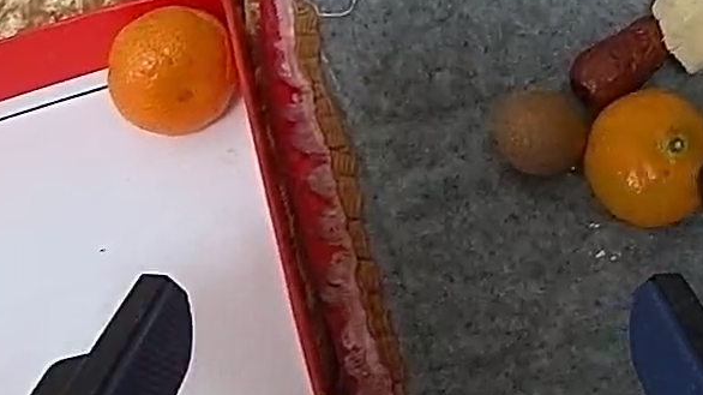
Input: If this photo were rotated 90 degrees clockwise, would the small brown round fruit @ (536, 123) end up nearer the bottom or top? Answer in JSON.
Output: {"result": "bottom"}
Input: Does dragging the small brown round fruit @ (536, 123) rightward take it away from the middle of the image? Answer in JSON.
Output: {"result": "yes"}
